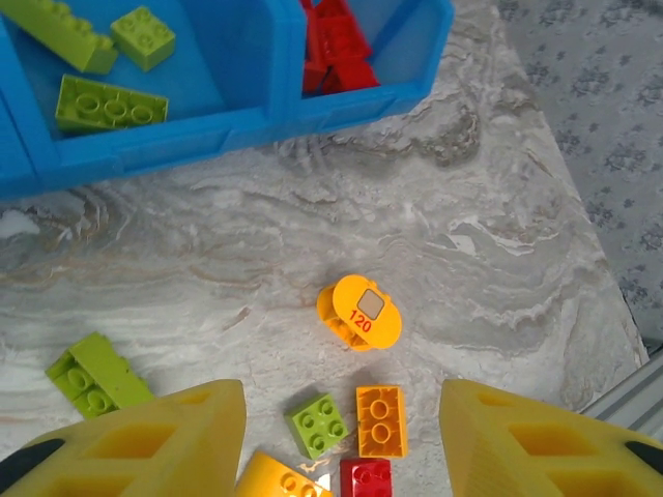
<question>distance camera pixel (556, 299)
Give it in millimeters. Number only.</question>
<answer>447</answer>
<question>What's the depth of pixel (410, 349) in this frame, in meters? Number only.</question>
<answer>0.347</answer>
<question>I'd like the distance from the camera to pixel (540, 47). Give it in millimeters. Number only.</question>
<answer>603</answer>
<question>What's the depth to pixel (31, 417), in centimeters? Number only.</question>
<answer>22.5</answer>
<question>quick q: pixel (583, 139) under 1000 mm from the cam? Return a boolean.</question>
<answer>True</answer>
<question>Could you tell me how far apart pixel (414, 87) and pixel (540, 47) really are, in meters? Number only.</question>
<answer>0.379</answer>
